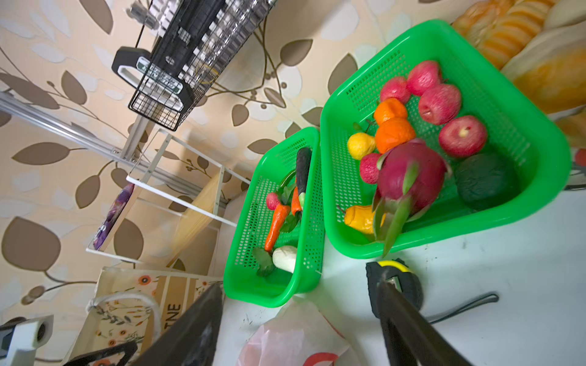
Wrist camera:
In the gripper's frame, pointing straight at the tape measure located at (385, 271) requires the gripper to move down.
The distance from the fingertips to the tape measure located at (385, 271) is 247 millimetres.
